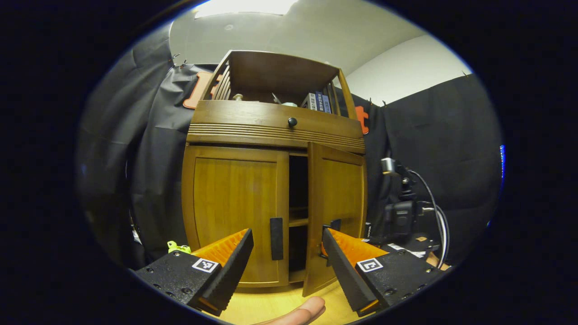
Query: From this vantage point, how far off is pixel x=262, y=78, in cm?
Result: Roughly 64.4 cm
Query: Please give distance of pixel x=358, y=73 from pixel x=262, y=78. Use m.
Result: Roughly 1.687 m
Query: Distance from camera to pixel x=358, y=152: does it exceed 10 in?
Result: Yes
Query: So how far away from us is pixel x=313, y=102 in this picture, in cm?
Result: Roughly 64.8 cm
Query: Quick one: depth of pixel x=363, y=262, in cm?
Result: Roughly 6.2 cm
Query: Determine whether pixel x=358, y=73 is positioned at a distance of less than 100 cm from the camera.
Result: No
